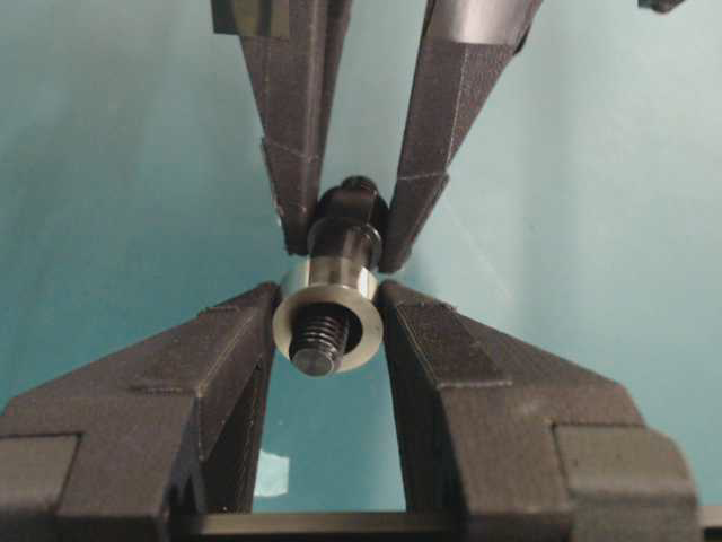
Q: Along the optical axis, what's the offset from the point at (279,474) to the point at (367,68) (centimeters)? Answer in JSON.
A: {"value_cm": 6.2}
Q: Please compute the straight-line distance between the point at (455,400) and the point at (106,281). (Unit: centimeters) Answer in JSON.
A: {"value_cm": 16.2}
Q: How far away does the dark threaded shaft at (343,230) sit from the point where this was shot (centimeters)? Answer in JSON.
A: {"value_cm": 13.6}
Q: Distance of the point at (319,22) from the lens (centimeters)? Answer in JSON.
A: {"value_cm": 12.3}
Q: Does the gap between the lens and the point at (106,281) exceed 30 cm? Answer in JSON.
A: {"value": false}
Q: Give me the range from the camera to the point at (455,400). (Unit: centimeters) Answer in JSON.
A: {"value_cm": 8.1}
Q: Tell me the distance from the viewpoint to the point at (267,496). (Unit: centimeters) Answer in JSON.
A: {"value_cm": 20.1}
